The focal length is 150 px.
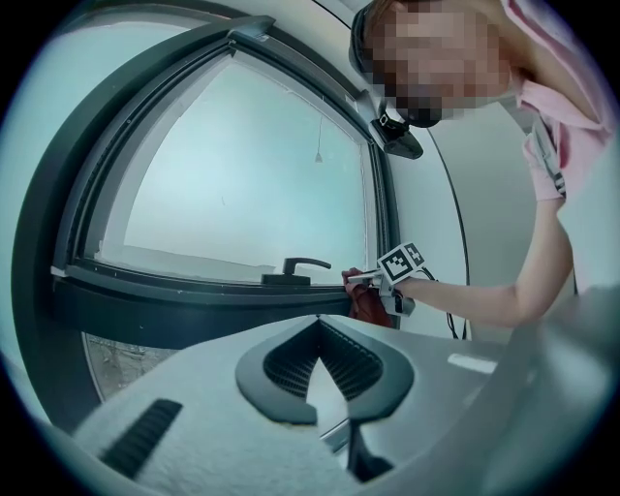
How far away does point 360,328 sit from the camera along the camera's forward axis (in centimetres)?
8.2

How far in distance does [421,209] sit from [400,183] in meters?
0.170

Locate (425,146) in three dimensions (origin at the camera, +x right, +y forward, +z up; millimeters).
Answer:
(561, 539, 501)

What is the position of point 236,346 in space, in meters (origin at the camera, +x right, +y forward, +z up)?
(-0.041, 0.064, -0.053)

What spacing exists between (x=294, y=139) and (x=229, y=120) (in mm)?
199

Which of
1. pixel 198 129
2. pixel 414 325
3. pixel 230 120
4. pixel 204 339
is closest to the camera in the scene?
pixel 204 339

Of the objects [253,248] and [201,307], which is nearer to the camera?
[201,307]

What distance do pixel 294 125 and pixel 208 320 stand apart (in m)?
0.567

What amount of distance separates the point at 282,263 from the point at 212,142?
0.327m

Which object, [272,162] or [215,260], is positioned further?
[272,162]

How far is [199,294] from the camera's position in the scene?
169mm

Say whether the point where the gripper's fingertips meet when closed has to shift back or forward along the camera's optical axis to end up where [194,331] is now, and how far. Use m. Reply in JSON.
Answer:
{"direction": "forward", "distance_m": 0.050}

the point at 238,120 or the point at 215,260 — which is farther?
the point at 238,120

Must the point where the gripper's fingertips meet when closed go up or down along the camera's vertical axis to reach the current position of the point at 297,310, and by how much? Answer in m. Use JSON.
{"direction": "down", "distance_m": 0.075}

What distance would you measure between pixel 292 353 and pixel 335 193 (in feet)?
1.648

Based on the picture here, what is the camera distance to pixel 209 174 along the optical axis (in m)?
0.248

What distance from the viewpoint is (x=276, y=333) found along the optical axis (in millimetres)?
79

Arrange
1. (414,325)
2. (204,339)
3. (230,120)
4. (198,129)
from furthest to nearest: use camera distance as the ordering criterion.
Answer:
(414,325) > (230,120) > (198,129) > (204,339)

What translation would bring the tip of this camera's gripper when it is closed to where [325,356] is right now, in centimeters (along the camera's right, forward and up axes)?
(0.1, -1.7, -2.7)

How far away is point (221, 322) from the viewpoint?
0.188m

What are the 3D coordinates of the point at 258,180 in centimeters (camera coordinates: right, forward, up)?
(-13.1, 31.9, 15.7)

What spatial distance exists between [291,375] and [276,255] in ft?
0.918

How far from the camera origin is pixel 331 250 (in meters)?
0.460

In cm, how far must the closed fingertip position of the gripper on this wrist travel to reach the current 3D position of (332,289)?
24.2

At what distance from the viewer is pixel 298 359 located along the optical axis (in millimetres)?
79

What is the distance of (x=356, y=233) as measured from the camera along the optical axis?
0.559m

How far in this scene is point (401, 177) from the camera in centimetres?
61.5
